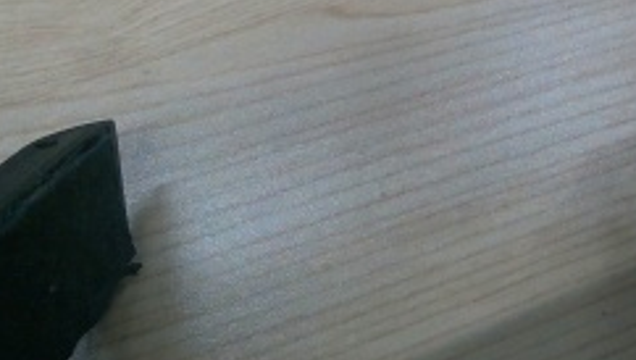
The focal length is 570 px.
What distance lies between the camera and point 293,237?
0.126 meters

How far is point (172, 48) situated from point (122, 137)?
0.025 meters

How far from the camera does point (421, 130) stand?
13.1 cm

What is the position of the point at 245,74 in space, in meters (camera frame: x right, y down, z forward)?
(-0.017, -0.025, 0.136)

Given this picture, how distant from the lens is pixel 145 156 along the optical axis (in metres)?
0.132

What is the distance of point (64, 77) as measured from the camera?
0.452 ft

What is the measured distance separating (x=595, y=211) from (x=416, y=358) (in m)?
0.051

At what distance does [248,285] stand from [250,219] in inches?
0.55

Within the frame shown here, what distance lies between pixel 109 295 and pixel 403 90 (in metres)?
0.077

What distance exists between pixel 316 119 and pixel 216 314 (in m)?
0.048

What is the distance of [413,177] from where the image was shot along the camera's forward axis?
128 mm

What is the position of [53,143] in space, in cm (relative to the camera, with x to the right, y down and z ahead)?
(-4.0, -0.6, 8.7)

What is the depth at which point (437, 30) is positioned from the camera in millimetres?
137

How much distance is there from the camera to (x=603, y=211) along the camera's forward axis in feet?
0.411

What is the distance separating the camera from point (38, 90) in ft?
0.450

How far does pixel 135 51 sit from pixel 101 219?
2.49 inches

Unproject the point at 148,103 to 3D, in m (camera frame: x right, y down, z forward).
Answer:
(-0.040, -0.018, 0.135)

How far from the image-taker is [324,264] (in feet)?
0.409
